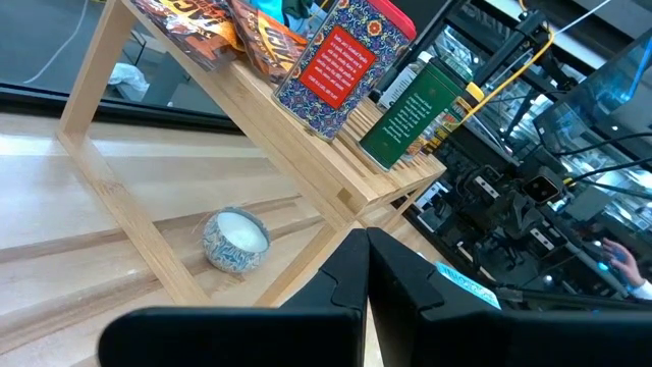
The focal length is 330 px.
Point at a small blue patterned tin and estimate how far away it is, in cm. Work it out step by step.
Position in the image: (234, 259)
Opposite edges: (205, 226), (264, 256)
Size in the image = √((264 - 205)² + (256 - 226)²) = 66 px
Real size ≈ 6.3 cm
Distance = focal length · real size / size in the image = 330 · 6.3 / 66 = 31.5 cm
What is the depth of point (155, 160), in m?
0.364
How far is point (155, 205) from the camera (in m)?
0.313
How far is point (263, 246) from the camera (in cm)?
30.9
